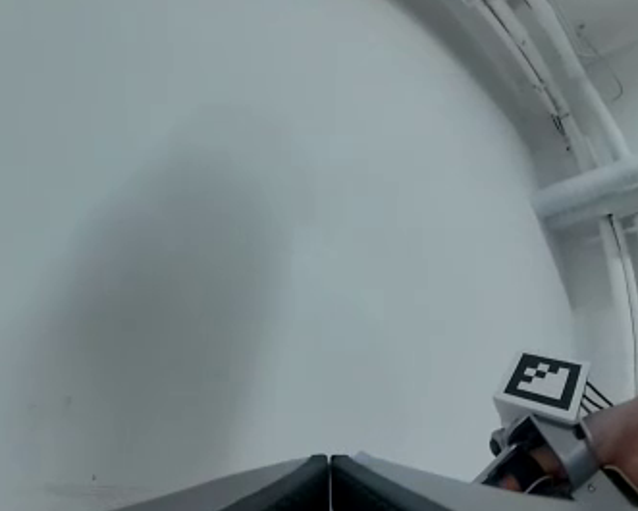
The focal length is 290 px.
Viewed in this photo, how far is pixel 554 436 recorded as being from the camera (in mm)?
133

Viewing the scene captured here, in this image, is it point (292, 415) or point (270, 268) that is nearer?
point (292, 415)

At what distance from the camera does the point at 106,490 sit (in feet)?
0.671

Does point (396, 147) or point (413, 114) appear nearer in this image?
point (396, 147)

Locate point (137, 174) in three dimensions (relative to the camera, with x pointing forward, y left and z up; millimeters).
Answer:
(354, 237, 114)

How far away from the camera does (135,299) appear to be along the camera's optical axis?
0.304 m

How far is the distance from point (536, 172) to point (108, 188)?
2017 millimetres

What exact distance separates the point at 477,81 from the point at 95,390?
1865mm

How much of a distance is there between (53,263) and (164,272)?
5.20 inches

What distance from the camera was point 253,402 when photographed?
13.12 inches

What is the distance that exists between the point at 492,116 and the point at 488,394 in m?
1.319

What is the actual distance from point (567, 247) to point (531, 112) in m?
0.958

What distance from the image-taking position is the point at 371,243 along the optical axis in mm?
542

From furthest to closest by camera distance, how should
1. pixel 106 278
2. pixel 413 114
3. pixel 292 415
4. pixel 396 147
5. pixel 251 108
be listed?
pixel 413 114 → pixel 396 147 → pixel 251 108 → pixel 292 415 → pixel 106 278

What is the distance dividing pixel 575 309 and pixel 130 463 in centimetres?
194.7

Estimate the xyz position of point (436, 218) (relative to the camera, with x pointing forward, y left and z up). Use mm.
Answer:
(697, -287, 96)

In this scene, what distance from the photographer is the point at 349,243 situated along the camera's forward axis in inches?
20.15

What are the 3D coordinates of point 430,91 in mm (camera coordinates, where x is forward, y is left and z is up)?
(953, -381, 586)

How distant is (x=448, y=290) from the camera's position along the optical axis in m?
0.634

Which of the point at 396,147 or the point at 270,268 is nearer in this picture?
the point at 270,268

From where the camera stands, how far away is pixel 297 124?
0.544 metres

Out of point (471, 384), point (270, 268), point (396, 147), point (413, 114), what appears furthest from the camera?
point (413, 114)

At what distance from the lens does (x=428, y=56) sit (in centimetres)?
108.3
